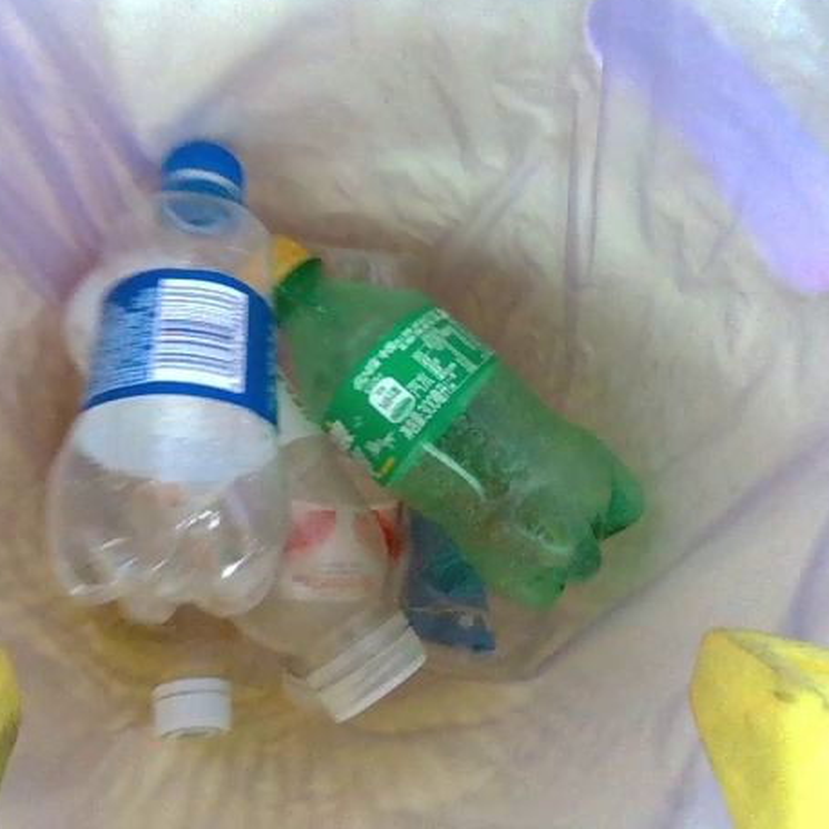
How wide does the hand have to open to take the loose white cap?
2 cm
Quick question, how long is the loose white cap?
3 cm
between the blue-labelled bottle located at <176, 439> and the green bottle located at <472, 439> which is further from camera
The green bottle
